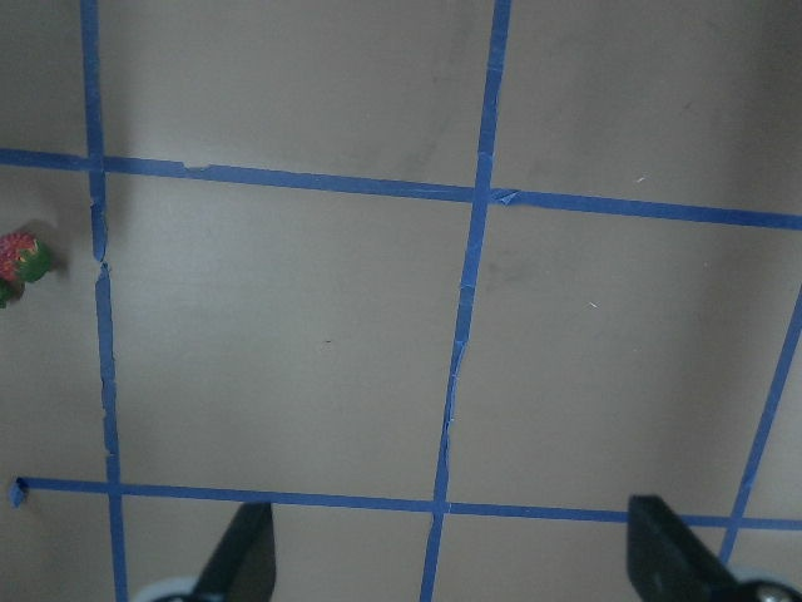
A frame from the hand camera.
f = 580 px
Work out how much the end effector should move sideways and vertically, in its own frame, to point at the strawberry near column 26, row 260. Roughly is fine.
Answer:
Aligning the claw with the strawberry near column 26, row 260 in the gripper frame takes 24 cm to the left and 6 cm up.
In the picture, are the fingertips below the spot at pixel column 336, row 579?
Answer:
No.
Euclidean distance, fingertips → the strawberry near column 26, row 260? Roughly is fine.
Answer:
Straight-line range from the fingertips to the strawberry near column 26, row 260: 32 cm.
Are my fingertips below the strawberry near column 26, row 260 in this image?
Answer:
Yes.
